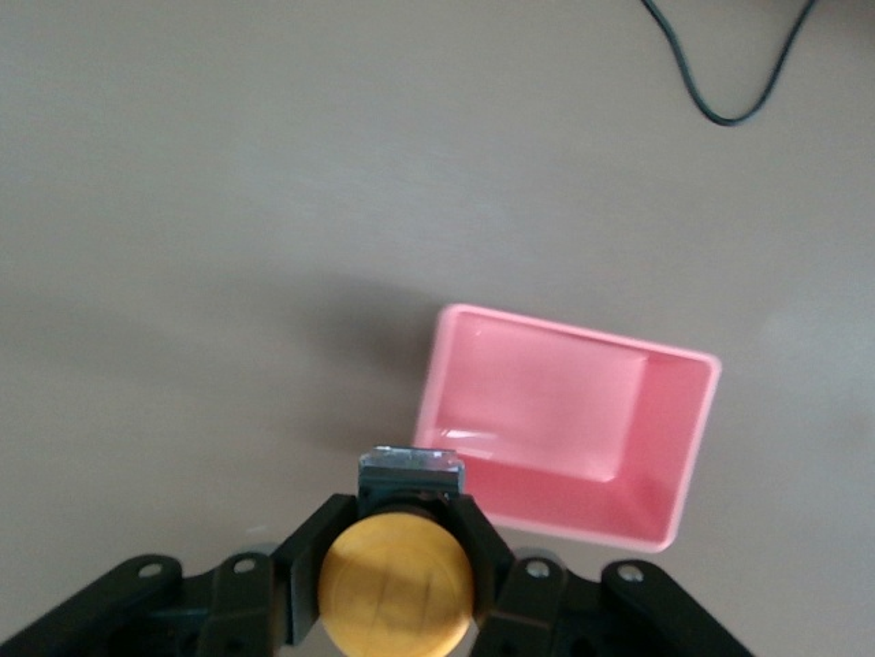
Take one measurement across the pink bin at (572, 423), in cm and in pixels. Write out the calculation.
Real size ~ 14.4 cm
Opposite edges: (423, 402), (694, 458)
Size in the image = sqrt((694 - 423)**2 + (458 - 402)**2) = 277 px
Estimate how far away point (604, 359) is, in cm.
33.4
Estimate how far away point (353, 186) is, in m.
0.318
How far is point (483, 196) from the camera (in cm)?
32.0
